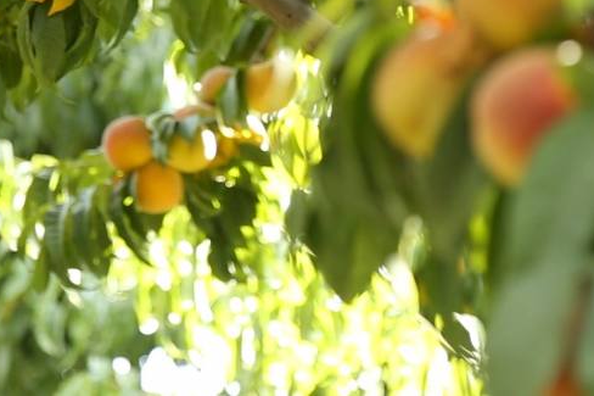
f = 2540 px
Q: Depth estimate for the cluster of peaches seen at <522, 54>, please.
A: 1.26 m.
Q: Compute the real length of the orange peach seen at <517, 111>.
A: 0.07 m.
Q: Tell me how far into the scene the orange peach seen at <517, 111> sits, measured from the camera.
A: 1.23 m.
